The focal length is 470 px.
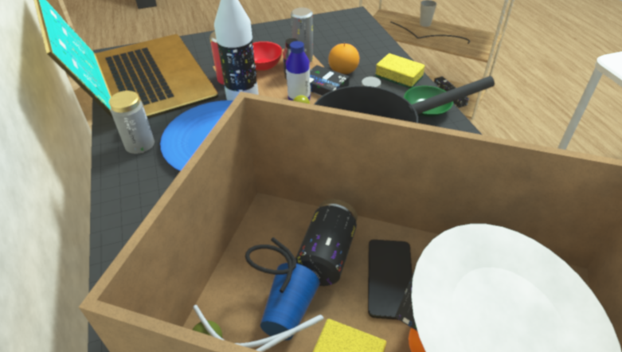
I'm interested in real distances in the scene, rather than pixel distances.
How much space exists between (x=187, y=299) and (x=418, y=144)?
410 mm

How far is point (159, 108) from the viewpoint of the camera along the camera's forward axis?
1066 millimetres

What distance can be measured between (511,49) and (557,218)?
1.986m

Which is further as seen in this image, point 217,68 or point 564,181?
point 217,68

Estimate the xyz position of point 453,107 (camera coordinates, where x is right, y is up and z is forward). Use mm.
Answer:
(328, 158, 1074)

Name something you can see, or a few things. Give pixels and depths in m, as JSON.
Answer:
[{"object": "sponge", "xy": [400, 71], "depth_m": 1.121}, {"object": "jar", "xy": [131, 122], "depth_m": 0.913}]

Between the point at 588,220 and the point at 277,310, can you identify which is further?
the point at 588,220

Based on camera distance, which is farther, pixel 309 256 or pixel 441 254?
pixel 309 256

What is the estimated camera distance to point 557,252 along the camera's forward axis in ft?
2.457

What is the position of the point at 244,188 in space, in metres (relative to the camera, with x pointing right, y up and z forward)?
(-0.117, -0.022, 0.814)

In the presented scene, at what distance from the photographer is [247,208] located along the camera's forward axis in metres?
0.849

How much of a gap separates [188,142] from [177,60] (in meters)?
0.333

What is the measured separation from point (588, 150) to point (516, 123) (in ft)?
0.947

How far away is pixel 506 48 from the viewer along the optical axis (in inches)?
96.04

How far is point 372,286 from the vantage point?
2.383 ft

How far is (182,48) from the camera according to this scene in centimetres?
126.2

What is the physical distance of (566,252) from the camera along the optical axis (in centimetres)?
74.4

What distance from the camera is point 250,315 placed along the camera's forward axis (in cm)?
70.3
